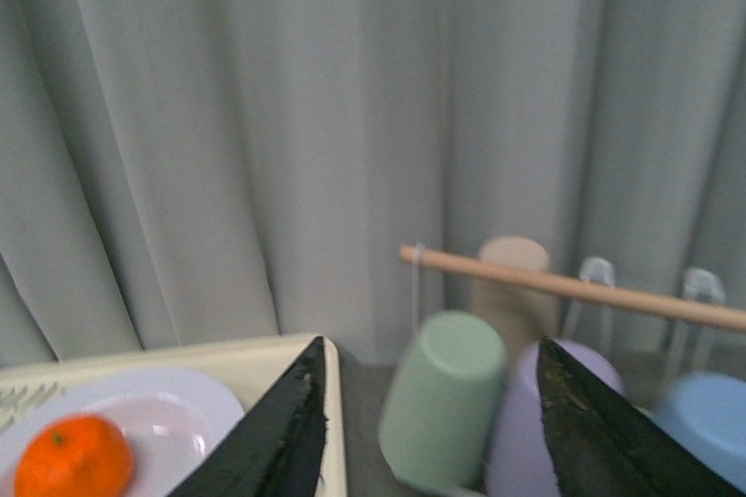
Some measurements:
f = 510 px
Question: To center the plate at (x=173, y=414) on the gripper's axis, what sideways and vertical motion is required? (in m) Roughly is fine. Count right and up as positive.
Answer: (-0.20, -0.30)

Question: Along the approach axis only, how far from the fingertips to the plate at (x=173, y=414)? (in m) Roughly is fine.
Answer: 0.24

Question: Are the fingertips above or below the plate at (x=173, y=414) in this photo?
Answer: above

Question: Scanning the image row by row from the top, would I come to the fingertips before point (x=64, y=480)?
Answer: yes

